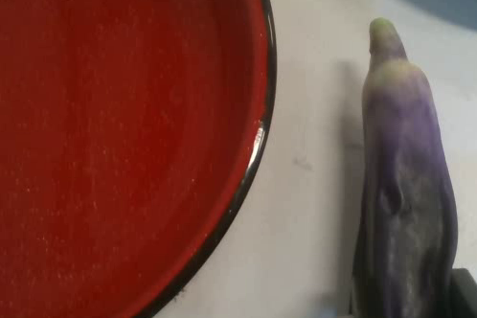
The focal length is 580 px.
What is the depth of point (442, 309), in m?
0.161
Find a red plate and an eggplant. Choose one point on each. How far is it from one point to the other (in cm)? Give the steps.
Red plate: pixel (137, 83), depth ≈ 23.2 cm
Eggplant: pixel (407, 237), depth ≈ 16.4 cm
Gap across the image ≈ 11.2 cm
Depth gap = 23.2 - 16.4 = 6.8 cm
Total distance = √(gap across the image² + depth gap²) = √(11.2² + 6.8²) = 13.1 cm
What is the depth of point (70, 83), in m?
0.232
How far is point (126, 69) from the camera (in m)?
0.233
